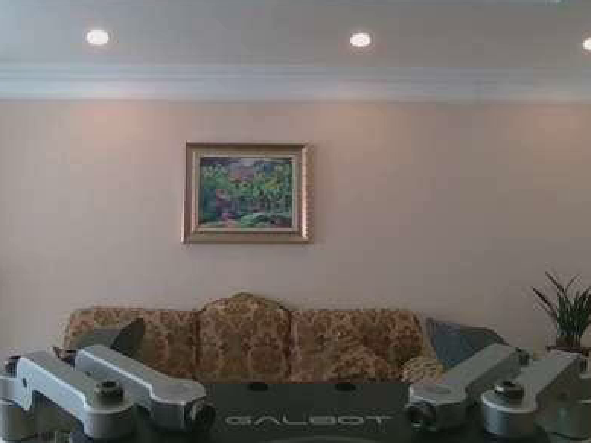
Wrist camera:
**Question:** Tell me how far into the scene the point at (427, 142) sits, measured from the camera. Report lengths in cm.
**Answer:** About 388.5 centimetres

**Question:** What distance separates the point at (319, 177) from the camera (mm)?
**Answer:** About 3783 millimetres

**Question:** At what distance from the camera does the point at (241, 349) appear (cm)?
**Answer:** About 330.9 centimetres

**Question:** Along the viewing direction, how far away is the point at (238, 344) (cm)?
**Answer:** About 331.7 centimetres

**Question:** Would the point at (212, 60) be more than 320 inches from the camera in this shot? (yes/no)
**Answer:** No

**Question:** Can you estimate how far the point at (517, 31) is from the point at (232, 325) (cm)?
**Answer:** About 229.9 centimetres

